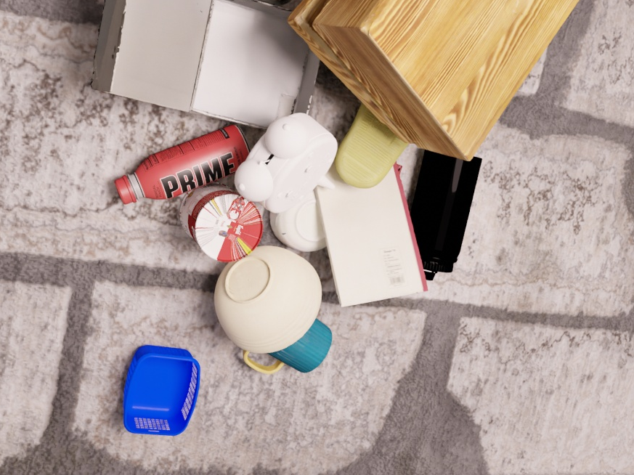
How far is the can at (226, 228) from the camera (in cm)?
87.7
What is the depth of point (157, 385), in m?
0.89
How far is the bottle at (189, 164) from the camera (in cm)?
87.6
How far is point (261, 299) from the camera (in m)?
0.85
